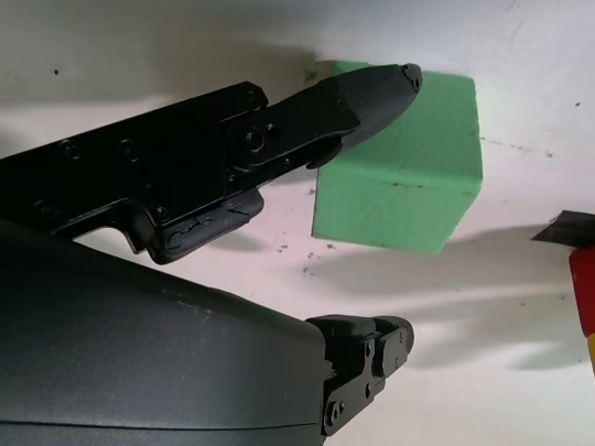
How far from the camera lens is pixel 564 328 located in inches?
12.47

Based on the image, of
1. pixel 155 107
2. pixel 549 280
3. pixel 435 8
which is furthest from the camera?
pixel 549 280

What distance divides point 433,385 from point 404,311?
21.9cm

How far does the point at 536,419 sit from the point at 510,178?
487mm

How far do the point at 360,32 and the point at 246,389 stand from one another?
0.117m

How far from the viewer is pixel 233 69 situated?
0.163 meters

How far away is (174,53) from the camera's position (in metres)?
0.161

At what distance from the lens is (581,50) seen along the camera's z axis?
0.137 m

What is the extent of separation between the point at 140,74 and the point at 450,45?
11.7 cm

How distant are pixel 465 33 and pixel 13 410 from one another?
0.487 ft

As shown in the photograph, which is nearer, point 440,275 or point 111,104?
point 111,104

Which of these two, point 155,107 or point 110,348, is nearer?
point 110,348

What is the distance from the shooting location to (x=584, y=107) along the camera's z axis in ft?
0.507

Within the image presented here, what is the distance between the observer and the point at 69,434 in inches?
2.09

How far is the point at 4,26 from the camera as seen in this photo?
0.162 meters

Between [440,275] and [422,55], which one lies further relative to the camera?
[440,275]

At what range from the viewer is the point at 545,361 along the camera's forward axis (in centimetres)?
37.9

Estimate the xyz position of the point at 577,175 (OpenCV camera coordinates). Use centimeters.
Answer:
(11.8, -2.0, 18.4)

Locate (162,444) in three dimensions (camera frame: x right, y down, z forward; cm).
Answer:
(-2.0, 3.3, 6.4)

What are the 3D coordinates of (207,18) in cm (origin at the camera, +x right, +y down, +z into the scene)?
(-3.1, -7.0, 14.7)

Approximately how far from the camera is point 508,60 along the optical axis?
0.144 m

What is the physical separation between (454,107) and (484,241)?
0.118 metres

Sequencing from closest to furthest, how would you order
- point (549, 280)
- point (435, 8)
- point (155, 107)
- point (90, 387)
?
point (90, 387)
point (435, 8)
point (155, 107)
point (549, 280)
